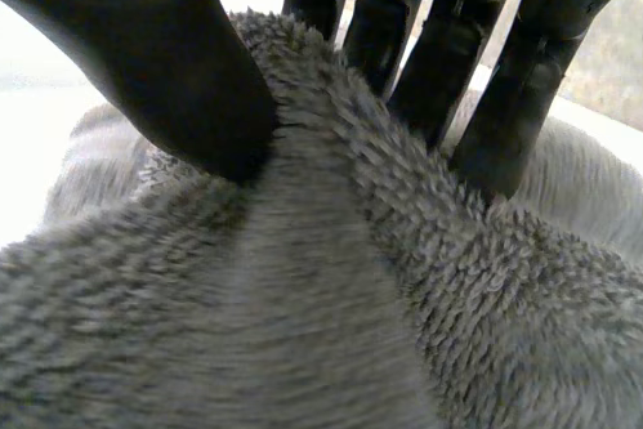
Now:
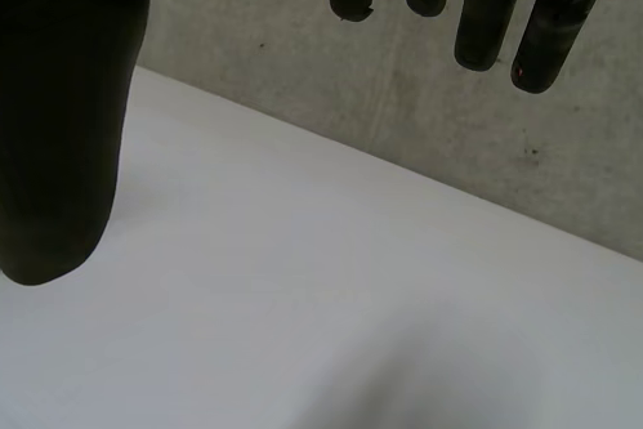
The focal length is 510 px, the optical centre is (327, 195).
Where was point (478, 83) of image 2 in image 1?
out of view
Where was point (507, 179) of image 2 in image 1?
out of view
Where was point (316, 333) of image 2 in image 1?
out of view
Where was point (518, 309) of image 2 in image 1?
out of view
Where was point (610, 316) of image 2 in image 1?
out of view
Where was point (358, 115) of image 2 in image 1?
out of view
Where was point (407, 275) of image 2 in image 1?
out of view
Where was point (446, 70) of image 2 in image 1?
out of view
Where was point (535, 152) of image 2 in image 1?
out of view
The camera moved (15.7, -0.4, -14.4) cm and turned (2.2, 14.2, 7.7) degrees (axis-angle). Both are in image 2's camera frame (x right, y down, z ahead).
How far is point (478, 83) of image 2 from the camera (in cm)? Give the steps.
Same point in image 1: out of view, so can't triangulate
Depth ≈ 62.1 cm
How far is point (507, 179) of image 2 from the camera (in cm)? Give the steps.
Same point in image 1: out of view, so can't triangulate
Depth ≈ 63.1 cm
